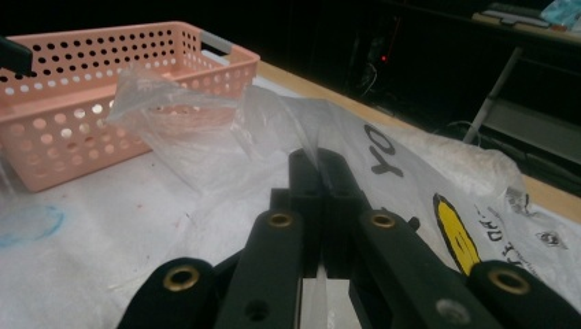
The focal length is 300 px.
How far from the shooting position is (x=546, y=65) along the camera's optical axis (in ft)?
4.124

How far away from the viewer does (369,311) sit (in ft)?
0.219

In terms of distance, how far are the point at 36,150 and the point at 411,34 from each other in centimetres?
194.7

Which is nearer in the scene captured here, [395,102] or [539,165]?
[539,165]

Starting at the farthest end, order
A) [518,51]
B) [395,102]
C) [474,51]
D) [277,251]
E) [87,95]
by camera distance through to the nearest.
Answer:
1. [395,102]
2. [474,51]
3. [518,51]
4. [87,95]
5. [277,251]

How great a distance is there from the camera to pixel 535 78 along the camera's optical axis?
4.264 ft

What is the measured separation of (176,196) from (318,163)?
0.742 ft

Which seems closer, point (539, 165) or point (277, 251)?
point (277, 251)

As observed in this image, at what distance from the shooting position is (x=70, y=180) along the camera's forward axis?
29.1 cm

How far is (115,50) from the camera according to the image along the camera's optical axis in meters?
0.447

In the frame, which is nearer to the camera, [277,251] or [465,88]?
[277,251]

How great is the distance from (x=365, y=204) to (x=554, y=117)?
1706 mm

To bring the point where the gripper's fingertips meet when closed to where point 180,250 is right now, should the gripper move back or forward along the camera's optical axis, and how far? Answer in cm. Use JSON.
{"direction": "forward", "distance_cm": 13.0}

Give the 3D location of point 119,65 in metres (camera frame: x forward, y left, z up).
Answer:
(0.452, 0.259, 0.151)

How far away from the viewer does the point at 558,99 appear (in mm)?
1284

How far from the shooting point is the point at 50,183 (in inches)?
10.96

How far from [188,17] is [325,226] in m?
1.224

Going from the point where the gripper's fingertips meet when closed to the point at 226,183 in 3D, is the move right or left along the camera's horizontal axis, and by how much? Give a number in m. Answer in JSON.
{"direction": "left", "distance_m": 0.072}

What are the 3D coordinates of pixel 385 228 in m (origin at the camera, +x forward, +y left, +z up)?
(0.069, -0.022, -0.015)

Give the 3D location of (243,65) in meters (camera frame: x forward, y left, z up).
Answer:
(0.371, 0.058, 0.124)

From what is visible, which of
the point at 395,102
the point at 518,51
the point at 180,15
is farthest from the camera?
the point at 395,102

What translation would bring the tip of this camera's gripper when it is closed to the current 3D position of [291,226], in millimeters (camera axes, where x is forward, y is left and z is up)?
(-43, 9, -8)

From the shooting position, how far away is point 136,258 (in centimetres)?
23.3

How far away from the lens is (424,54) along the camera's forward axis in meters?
1.722

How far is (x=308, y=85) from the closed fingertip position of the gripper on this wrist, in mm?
491

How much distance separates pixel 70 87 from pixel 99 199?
237 millimetres

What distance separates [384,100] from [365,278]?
6.925 ft
